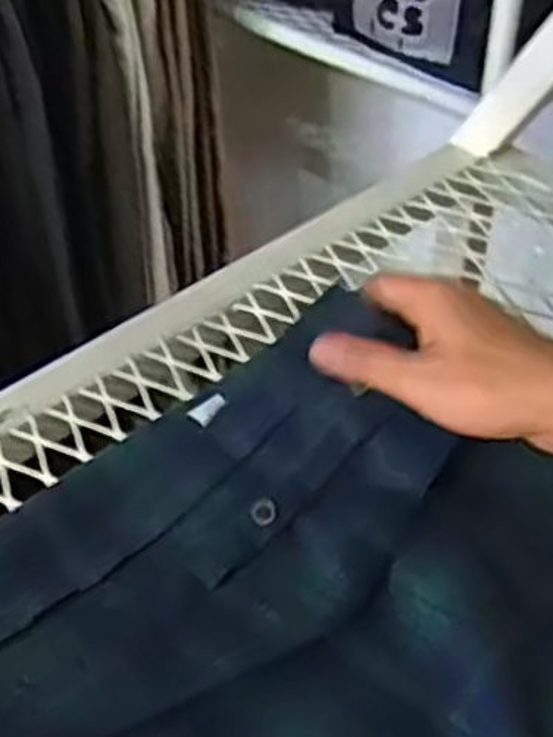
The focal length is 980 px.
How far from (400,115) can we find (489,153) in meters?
0.934

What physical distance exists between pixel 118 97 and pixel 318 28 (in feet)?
1.100

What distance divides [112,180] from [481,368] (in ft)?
3.321

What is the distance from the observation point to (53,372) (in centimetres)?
61.8

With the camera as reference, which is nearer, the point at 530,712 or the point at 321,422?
the point at 530,712

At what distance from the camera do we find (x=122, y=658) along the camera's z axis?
0.437m

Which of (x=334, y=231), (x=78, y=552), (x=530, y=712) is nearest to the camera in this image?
(x=530, y=712)

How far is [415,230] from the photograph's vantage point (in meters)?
0.737

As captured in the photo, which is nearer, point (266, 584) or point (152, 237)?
point (266, 584)

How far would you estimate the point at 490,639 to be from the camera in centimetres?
45.4

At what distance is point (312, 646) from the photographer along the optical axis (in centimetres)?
45.6

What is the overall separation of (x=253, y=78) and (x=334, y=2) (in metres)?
0.537

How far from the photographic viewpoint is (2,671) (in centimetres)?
42.4

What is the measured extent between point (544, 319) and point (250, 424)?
9.64 inches

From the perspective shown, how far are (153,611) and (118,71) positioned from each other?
0.991 metres

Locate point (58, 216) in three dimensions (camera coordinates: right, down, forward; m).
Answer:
(-0.295, -0.205, 1.318)

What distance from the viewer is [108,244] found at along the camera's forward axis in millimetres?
1433

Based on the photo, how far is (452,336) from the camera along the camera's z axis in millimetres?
465

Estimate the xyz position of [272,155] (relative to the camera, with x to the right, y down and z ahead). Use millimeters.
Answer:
(-8, -435, 2015)

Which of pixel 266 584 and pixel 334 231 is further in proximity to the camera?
pixel 334 231

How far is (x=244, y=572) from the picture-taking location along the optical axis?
473 millimetres

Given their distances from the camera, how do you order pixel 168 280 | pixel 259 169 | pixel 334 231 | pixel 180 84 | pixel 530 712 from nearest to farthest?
pixel 530 712, pixel 334 231, pixel 180 84, pixel 168 280, pixel 259 169

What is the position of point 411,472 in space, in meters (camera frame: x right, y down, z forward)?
(0.069, 0.054, 0.508)
